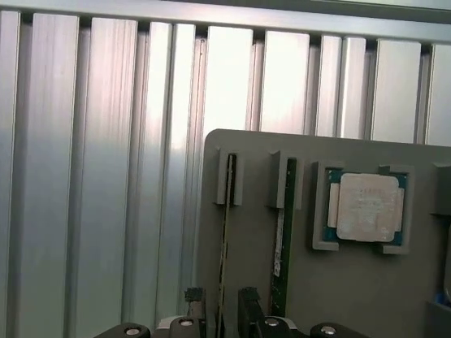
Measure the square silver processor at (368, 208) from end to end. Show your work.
True span ≈ 4.4 cm
Endpoints: (366, 241), (372, 173)
Span in the image = √((372 - 366)² + (241 - 173)²) = 68 px
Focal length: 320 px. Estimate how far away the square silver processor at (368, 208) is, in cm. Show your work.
Distance from the camera = focal length × true span / span in the image = 320 × 4.4 / 68 = 20.7 cm
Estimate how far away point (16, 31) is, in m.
0.217
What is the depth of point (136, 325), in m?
0.103
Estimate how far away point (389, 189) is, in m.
0.204
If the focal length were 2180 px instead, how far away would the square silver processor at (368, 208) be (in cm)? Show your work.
Distance from the camera = focal length × true span / span in the image = 2180 × 4.4 / 68 = 141.1 cm
